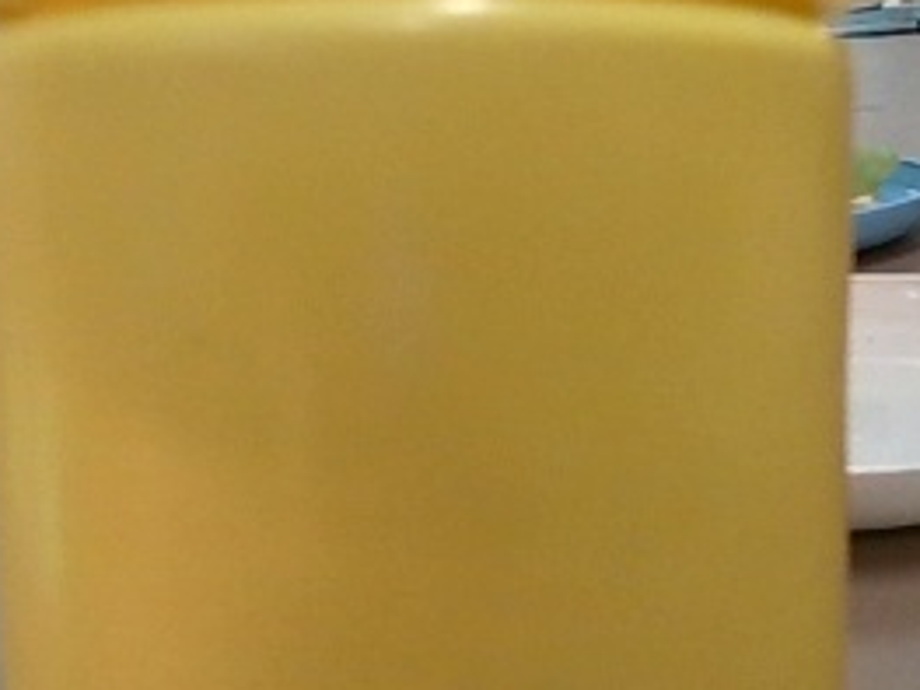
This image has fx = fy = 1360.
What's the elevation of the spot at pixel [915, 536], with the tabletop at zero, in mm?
0 mm.
